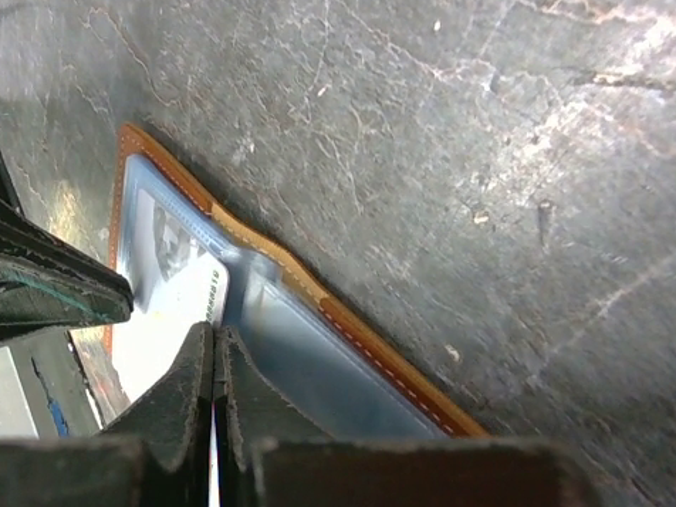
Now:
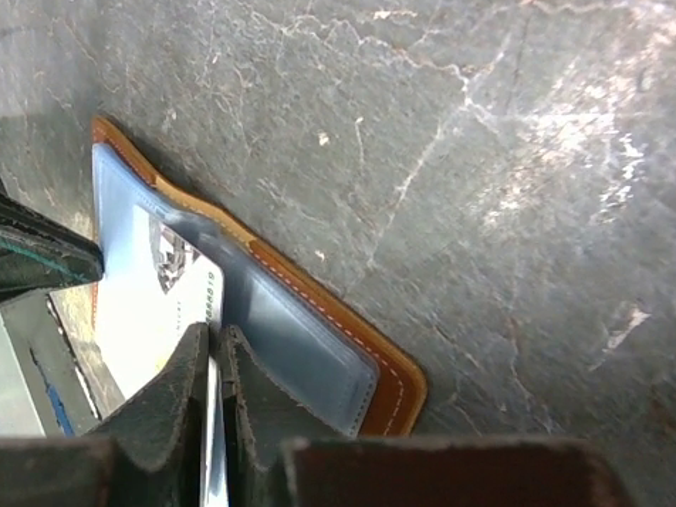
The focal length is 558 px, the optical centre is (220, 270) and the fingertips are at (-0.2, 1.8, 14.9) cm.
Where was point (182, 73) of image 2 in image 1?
[269, 99]
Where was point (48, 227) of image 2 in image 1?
[69, 258]
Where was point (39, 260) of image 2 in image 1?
[56, 296]
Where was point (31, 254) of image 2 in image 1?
[48, 289]
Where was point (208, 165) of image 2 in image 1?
[294, 213]
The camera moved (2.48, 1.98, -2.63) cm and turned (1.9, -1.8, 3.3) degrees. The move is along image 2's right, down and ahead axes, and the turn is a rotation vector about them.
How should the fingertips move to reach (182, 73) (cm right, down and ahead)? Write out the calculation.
In image 1: (269, 99)
Lens distortion: small
Without the rotation = (269, 99) rotated by (-1.9, 1.8, -3.3) degrees = (277, 116)
Disparity in x = 277 - 182 = 95 px
Pixels from centre = 277 - 220 = 57 px
Depth = (focal length * move right - pixels from centre * move ahead) / disparity = (558 * 2.48 - 57 * (-2.63)) / 95 = (1383.84 - (-149.91)) / 95 = 1533.75 / 95 = 16.1 cm
Right of the camera = (x - centre x) * depth / focal length = (182 - 220) * 16.1 / 558 = -1.1 cm
Down from the camera = (y - centre y) * depth / focal length = (73 - 270) * 16.1 / 558 = -5.7 cm
From the fingertips = (right, down, depth) - fingertips = (-1.1, -5.7, 16.1) - (-0.2, 1.8, 14.9) = (-0.9, -7.5, 1.2) cm
Would the fingertips close on that exact spot? no
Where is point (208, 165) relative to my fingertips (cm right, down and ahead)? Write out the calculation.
In image 1: (294, 213)
Lens distortion: small
Without the rotation = (294, 213) rotated by (-1.9, 1.8, -3.3) degrees = (309, 227)
Disparity in x = 309 - 208 = 101 px
Pixels from centre = 309 - 220 = 89 px
Depth = (focal length * move right - pixels from centre * move ahead) / disparity = (558 * 2.48 - 89 * (-2.63)) / 101 = (1383.84 - (-234.07)) / 101 = 1617.91 / 101 = 16.0 cm
Right of the camera = (x - centre x) * depth / focal length = (208 - 220) * 16.0 / 558 = -0.3 cm
Down from the camera = (y - centre y) * depth / focal length = (165 - 270) * 16.0 / 558 = -3.0 cm
From the fingertips = (right, down, depth) - fingertips = (-0.3, -3.0, 16.0) - (-0.2, 1.8, 14.9) = (-0.1, -4.8, 1.1) cm
Would the fingertips close on that exact spot? no
